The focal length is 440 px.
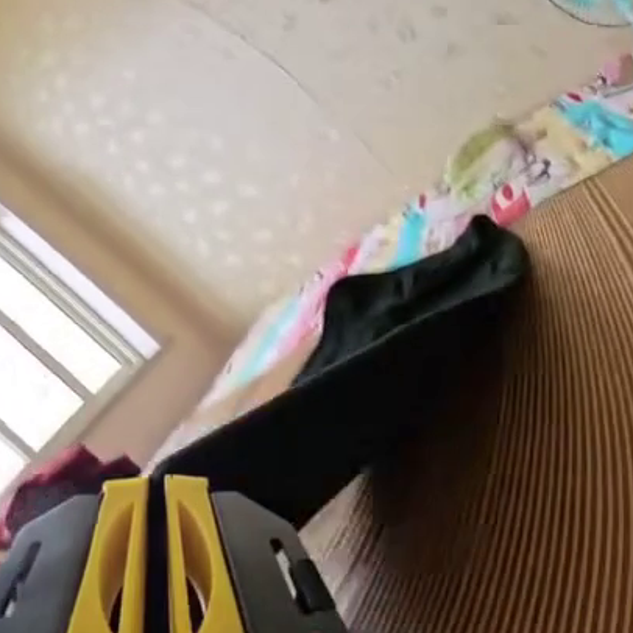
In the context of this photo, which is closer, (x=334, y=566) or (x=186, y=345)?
(x=334, y=566)

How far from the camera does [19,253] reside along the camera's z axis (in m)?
2.741

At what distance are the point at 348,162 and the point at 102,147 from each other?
156.1cm

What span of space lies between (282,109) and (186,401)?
70.92 inches

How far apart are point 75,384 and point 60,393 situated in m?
0.123

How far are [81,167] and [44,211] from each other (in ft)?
1.420

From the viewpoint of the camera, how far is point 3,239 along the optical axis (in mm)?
2728

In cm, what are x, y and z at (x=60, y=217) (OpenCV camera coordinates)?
(-173.6, -83.9, 285.5)

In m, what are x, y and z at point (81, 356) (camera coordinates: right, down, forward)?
(-1.560, 0.198, 2.679)

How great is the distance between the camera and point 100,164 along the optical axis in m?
2.707

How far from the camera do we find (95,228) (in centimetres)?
298.4

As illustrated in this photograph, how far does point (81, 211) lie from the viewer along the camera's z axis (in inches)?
116.13

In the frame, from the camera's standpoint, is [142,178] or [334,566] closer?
[334,566]

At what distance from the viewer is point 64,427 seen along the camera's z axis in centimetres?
226.1

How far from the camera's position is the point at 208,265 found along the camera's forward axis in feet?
9.398

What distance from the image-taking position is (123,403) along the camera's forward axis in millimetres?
2427

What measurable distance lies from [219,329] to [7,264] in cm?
163.7

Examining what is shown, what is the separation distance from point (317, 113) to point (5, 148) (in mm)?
2394

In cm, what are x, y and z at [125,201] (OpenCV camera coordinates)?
(-119.7, -83.8, 281.8)

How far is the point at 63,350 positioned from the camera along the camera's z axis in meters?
2.614
